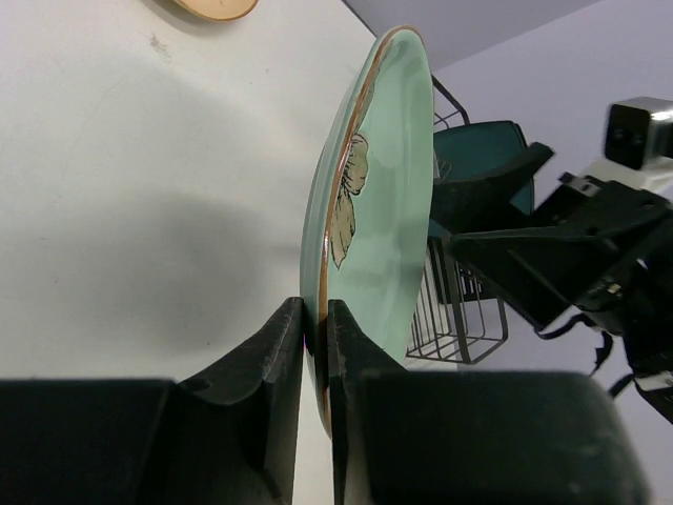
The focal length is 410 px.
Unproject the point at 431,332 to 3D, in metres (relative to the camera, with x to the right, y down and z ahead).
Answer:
(0.167, 0.124, 0.692)

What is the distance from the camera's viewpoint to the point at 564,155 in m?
0.766

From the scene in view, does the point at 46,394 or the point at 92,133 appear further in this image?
the point at 92,133

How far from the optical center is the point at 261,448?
62 mm

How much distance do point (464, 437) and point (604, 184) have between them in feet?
0.984

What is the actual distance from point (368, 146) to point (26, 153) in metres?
0.200

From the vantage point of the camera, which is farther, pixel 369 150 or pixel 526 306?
pixel 526 306

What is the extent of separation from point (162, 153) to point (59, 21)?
100 millimetres

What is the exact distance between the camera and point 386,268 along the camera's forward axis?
223 millimetres

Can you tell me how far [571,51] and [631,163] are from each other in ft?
2.115

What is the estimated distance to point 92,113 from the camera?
27.2 centimetres

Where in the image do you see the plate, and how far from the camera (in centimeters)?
(384, 179), 20.8 centimeters

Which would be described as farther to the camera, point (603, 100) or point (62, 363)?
point (603, 100)

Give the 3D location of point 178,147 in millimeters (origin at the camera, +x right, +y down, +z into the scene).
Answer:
(-123, -89, 327)

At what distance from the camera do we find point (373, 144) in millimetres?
190

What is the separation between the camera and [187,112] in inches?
13.43

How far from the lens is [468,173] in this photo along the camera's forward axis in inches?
26.26

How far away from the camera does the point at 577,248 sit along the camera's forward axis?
0.231 meters
